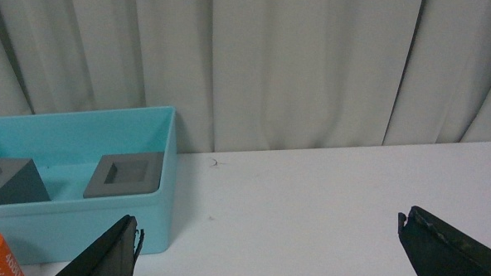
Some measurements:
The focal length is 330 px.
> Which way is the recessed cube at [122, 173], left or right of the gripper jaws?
left
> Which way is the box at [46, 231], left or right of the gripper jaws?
left
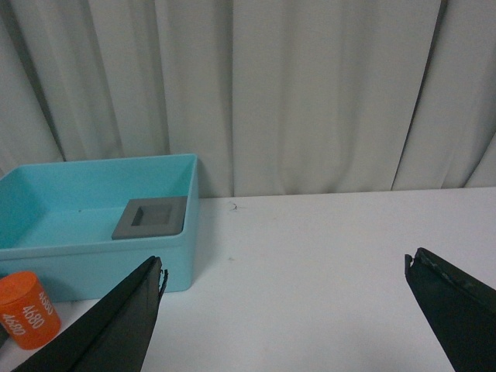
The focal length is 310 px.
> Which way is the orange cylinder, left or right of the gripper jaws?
left
